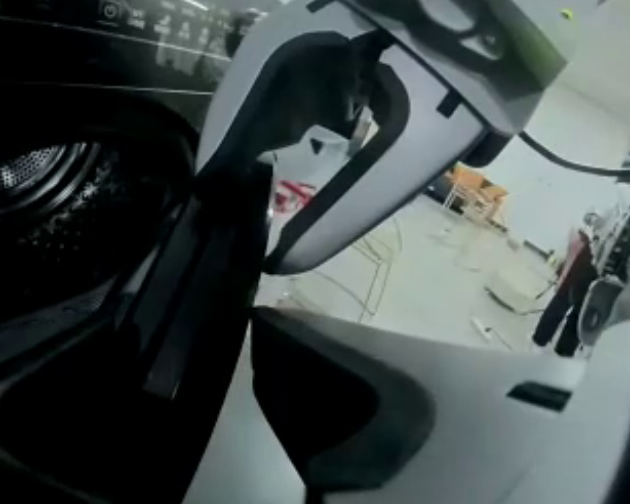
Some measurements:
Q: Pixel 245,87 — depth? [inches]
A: 4.8 inches.
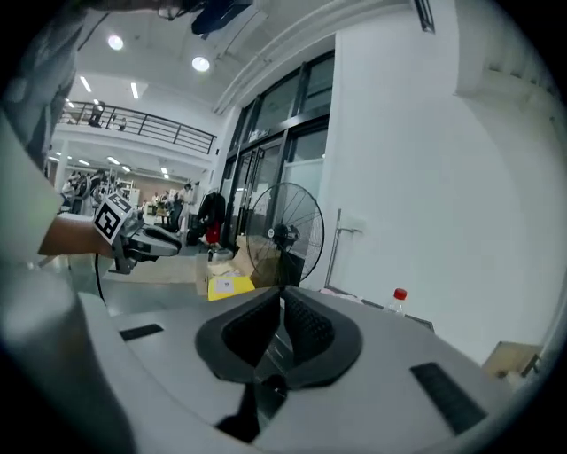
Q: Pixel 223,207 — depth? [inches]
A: 122.9 inches.
